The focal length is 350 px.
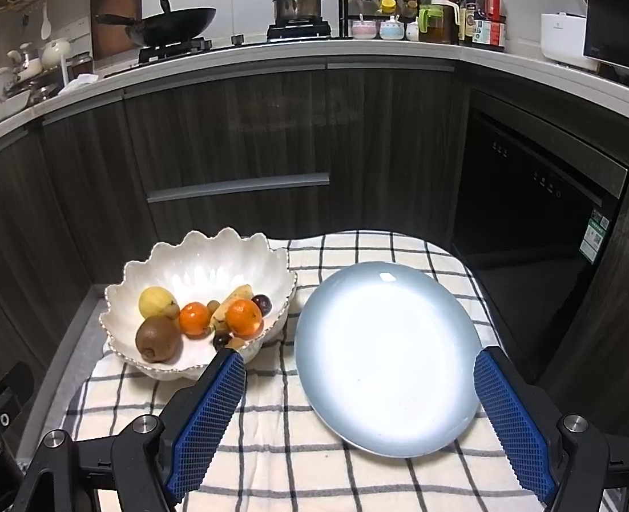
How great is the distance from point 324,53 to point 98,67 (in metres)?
1.166

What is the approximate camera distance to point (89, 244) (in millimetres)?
1140

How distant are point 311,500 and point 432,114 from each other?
0.980m

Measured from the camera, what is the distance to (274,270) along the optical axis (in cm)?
52.8

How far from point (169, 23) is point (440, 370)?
3.915 feet

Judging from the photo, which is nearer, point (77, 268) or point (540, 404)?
point (540, 404)

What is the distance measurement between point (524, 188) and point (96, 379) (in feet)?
2.861

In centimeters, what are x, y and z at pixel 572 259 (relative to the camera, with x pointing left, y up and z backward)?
(-46.6, -0.7, -51.5)

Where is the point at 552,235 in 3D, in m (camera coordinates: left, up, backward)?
(-0.461, 0.040, -0.574)

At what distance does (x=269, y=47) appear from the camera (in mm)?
795

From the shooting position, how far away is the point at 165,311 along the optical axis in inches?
17.86

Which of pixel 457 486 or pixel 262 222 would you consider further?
pixel 262 222

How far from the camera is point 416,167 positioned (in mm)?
1025

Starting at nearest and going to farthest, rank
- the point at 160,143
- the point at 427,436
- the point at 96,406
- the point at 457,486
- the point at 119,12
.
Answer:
the point at 457,486
the point at 427,436
the point at 96,406
the point at 160,143
the point at 119,12

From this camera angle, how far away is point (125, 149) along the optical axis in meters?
0.947

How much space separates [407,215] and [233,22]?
1.080 m

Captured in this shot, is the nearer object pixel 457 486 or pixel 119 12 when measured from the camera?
pixel 457 486

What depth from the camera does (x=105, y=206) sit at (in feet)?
3.457

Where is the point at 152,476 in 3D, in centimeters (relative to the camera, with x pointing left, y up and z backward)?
(3.7, -4.7, -6.0)

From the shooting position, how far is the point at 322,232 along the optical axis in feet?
3.777

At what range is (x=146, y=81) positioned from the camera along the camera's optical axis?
836 millimetres

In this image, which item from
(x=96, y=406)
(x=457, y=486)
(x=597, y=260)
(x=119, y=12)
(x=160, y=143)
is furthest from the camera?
(x=119, y=12)

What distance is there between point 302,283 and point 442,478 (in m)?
0.356
